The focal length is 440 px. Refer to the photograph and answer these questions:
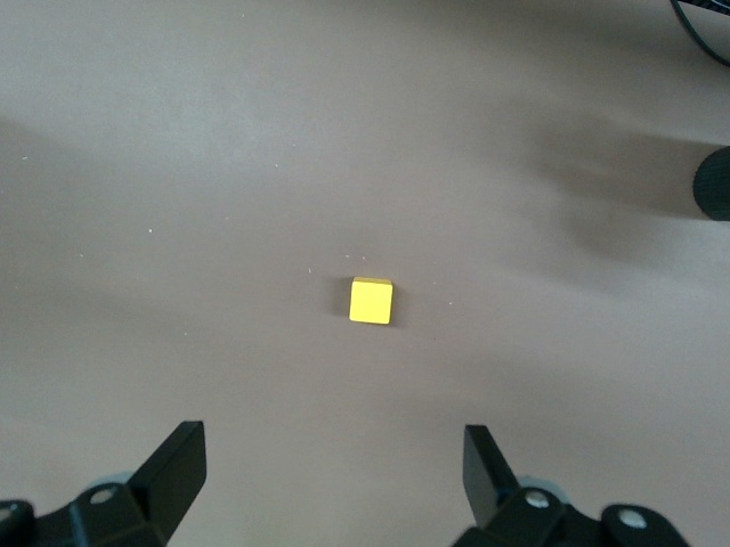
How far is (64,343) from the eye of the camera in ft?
2.002

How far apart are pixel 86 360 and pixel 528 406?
0.619 meters

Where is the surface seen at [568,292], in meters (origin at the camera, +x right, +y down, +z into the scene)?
(0.267, 0.023, 0.585)

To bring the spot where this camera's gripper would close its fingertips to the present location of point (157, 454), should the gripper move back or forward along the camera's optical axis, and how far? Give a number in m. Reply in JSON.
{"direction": "back", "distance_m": 0.038}

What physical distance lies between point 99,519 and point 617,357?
638 millimetres

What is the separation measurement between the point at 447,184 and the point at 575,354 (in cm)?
28.9

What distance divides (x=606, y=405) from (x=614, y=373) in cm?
4.6

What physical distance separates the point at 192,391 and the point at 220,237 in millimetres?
220

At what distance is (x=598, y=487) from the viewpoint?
61.6 cm

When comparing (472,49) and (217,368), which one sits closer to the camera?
(472,49)

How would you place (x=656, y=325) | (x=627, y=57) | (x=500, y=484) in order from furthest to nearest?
(x=656, y=325), (x=627, y=57), (x=500, y=484)

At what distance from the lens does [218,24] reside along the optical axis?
1.819 feet

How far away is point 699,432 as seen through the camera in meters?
0.603

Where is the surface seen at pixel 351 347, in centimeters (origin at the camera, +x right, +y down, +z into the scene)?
(-2.2, 9.8, 60.1)

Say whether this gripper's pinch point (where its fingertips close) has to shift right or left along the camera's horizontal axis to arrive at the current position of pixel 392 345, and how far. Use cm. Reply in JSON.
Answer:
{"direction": "right", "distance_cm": 4.5}

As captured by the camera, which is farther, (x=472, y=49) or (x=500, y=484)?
(x=472, y=49)

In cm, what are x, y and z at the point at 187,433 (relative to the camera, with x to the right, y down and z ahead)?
(-5.7, 5.0, 13.8)

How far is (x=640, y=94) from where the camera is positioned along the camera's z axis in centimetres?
55.2

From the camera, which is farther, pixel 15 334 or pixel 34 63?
pixel 15 334

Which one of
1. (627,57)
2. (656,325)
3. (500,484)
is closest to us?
(500,484)

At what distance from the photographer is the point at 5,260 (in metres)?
0.597

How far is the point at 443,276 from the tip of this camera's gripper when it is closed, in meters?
0.441

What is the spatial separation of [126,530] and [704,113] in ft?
2.333

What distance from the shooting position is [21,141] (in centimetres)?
57.8

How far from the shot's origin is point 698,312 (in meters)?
0.583

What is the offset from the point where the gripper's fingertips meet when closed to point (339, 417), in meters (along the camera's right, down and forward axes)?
(-0.029, 0.139, 0.450)

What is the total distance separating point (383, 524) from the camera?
2.074 ft
